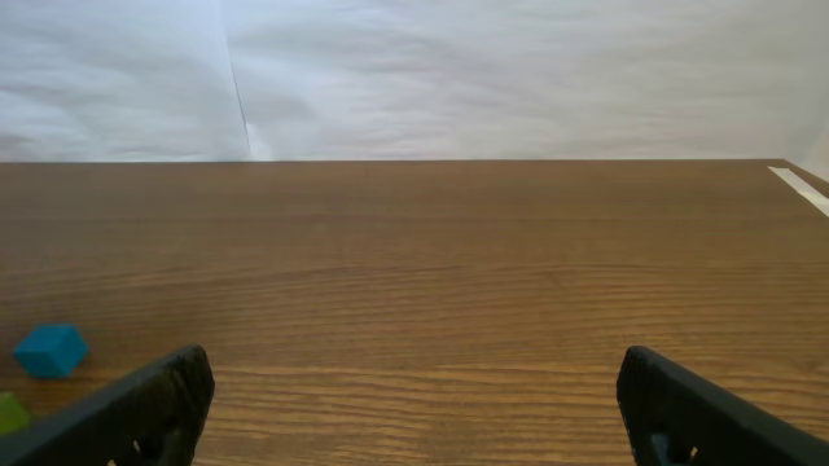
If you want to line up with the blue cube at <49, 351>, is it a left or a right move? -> left
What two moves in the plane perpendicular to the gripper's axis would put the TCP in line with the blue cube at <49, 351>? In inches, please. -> left 10.1, down 5.3
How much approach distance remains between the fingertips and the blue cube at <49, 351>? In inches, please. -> 5.6
